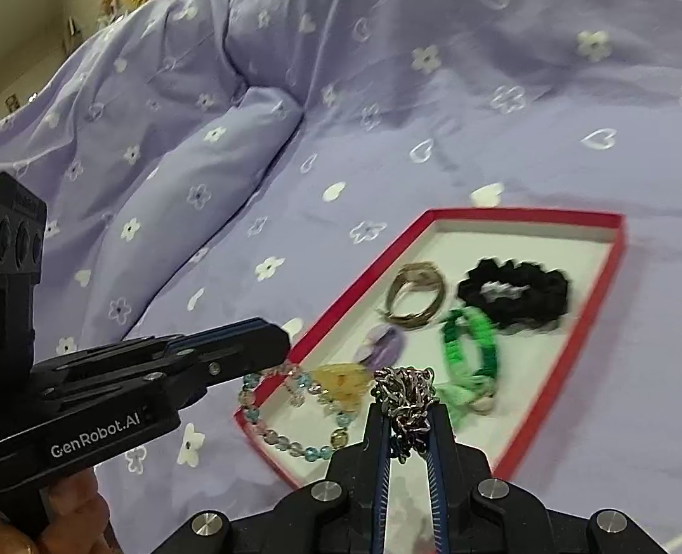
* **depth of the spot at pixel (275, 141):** 0.757m.
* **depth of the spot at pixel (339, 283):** 0.407m.
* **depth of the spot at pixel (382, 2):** 0.489m.
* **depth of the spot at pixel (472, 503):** 0.066m.
